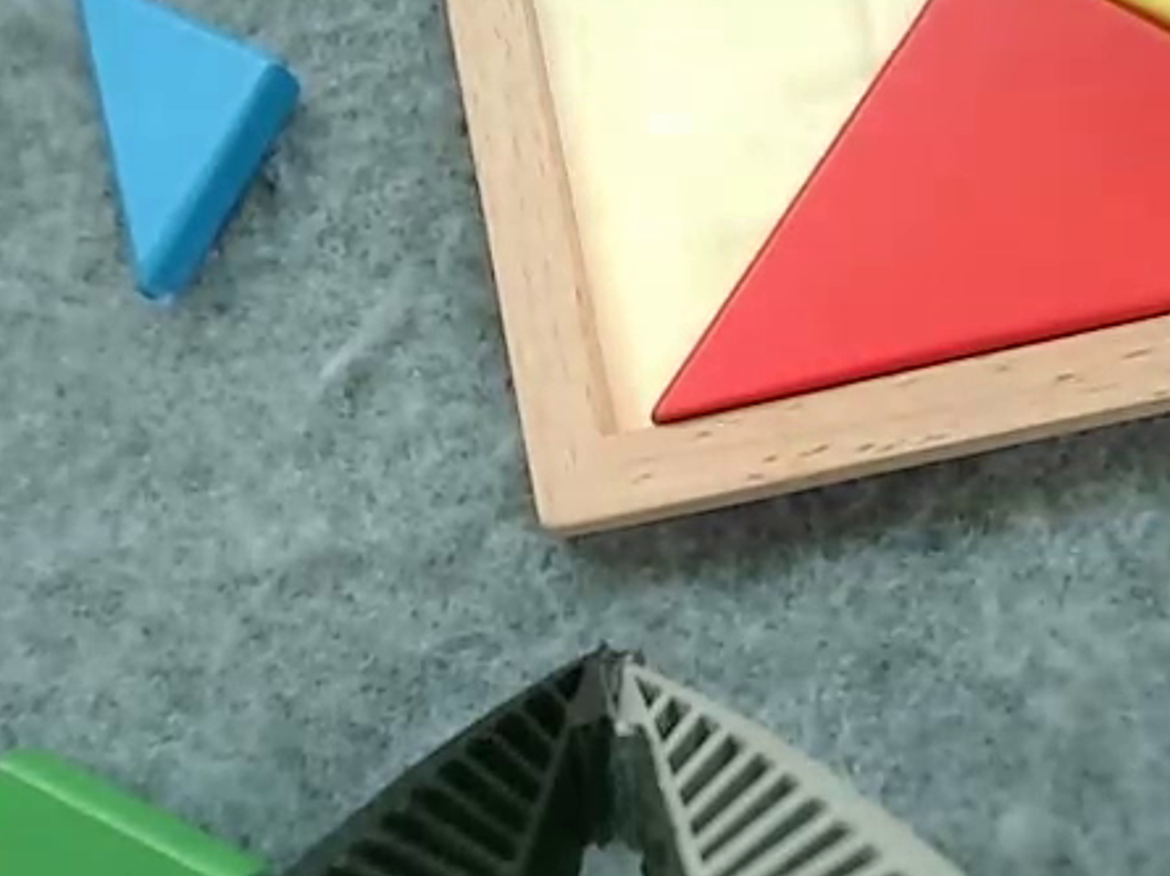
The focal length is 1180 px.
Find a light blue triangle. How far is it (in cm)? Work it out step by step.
Pixel: (177, 117)
Endpoints: (106, 136), (297, 97)
Size in the image = sqrt((297 - 106)^2 + (136 - 97)^2) = 195 px
Real size: about 2.4 cm
Distance from the camera = focal length * real size / size in the image = 1180 * 2.4 / 195 = 14.5 cm
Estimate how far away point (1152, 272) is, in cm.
12.8
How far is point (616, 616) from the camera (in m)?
0.14
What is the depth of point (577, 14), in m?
0.15
